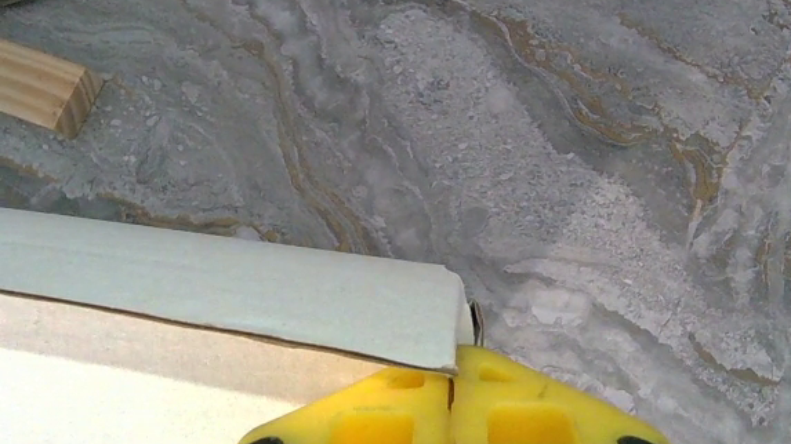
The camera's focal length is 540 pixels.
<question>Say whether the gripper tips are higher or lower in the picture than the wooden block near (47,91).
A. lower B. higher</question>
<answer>A</answer>
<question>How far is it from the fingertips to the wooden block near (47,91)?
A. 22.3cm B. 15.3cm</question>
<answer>A</answer>
